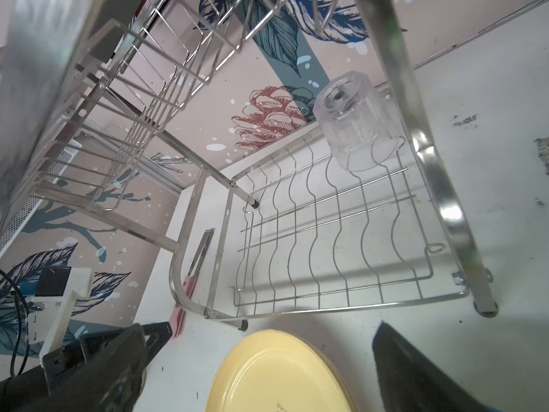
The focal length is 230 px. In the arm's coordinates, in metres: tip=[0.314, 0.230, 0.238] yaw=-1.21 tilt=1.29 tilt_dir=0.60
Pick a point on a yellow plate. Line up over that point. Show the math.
Yellow plate: pixel (273, 375)
Where the gripper would land: (403, 385)
Gap right in the image ≈ -0.136 m
Gap up in the image ≈ 0.017 m
Image right, in the arm's axes = (cos(yaw), sin(yaw)) = (cos(-1.21), sin(-1.21)) = (0.353, -0.936)
Image up, in the arm's axes = (-sin(yaw), cos(yaw)) = (0.936, 0.353)
Move = gap right * image right + gap up * image up = -0.136 * (0.353, -0.936) + 0.017 * (0.936, 0.353) = (-0.032, 0.133) m
Goal = tip + move = (0.314, 0.230) + (-0.032, 0.133) = (0.282, 0.363) m
Length of the move = sqrt((-0.032)^2 + 0.133^2) = 0.137 m
Already lined up (within 0.02 m)? 0.137 >= 0.02, so no
